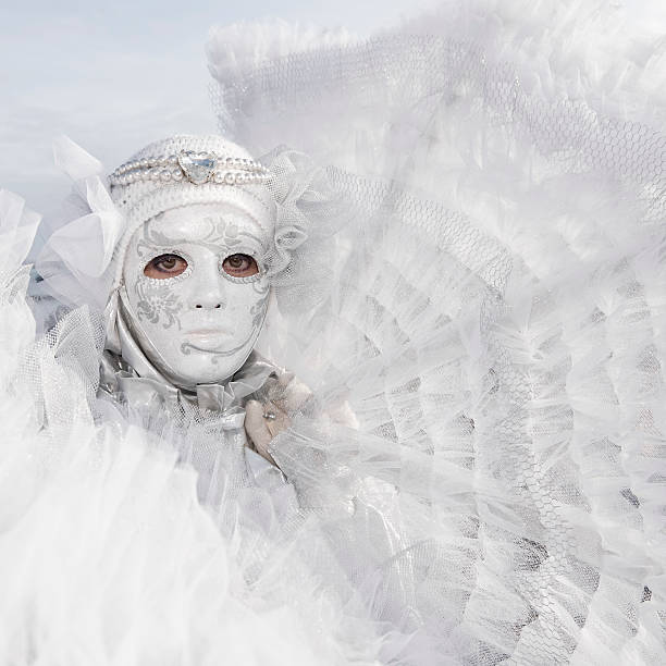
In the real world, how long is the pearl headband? Estimated 0.20 m.
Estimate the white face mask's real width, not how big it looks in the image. The white face mask: about 0.18 m.
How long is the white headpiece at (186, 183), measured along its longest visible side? It's 0.36 m long.
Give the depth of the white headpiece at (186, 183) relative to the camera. Its depth is about 1.40 m.
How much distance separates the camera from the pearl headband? It's roughly 1.39 m from the lens.
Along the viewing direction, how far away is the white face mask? The camera is 1.39 m from the white face mask.
